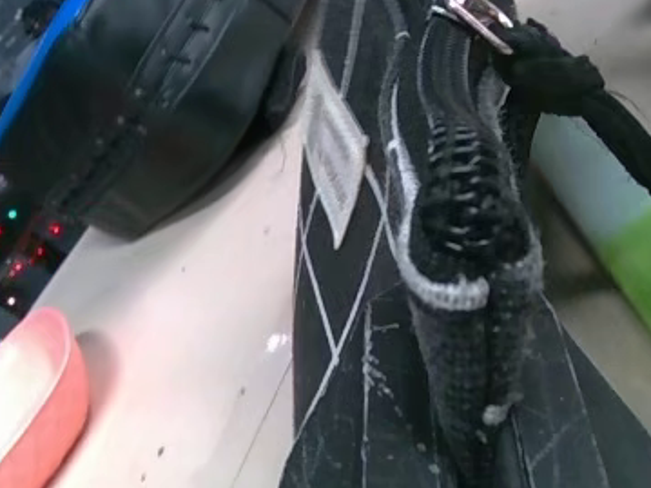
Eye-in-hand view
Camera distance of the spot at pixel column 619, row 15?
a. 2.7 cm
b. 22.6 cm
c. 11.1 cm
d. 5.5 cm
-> b.
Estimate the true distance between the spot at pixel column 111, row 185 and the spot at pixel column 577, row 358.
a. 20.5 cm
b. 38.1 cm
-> b.
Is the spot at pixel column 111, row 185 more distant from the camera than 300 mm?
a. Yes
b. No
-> a.
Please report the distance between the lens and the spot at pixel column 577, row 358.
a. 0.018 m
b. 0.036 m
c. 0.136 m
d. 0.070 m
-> d.
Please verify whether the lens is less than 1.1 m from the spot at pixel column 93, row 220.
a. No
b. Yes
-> b.
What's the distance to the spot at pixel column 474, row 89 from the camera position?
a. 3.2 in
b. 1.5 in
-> a.
